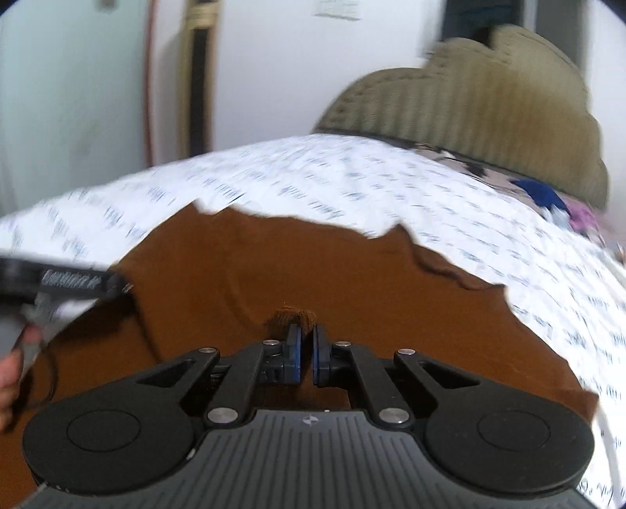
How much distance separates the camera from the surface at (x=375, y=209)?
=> 39.1 cm
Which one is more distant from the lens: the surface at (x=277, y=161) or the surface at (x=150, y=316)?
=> the surface at (x=277, y=161)
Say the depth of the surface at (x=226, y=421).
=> 5.3 cm
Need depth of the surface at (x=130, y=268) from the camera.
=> 22.0 cm
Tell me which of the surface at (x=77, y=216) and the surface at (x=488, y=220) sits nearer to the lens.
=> the surface at (x=77, y=216)
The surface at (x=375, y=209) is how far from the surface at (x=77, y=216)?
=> 40.0 cm
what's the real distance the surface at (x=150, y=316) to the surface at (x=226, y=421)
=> 17.6 cm
